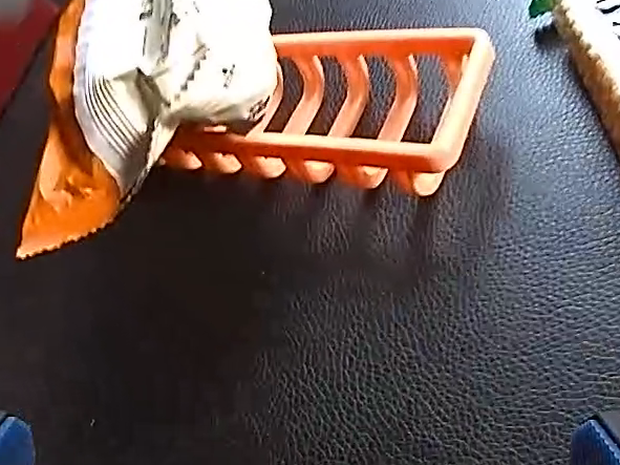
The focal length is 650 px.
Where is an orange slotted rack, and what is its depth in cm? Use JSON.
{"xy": [287, 149], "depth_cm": 18.8}
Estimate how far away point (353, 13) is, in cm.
24.9
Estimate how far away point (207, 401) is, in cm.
17.9
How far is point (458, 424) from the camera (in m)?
0.145
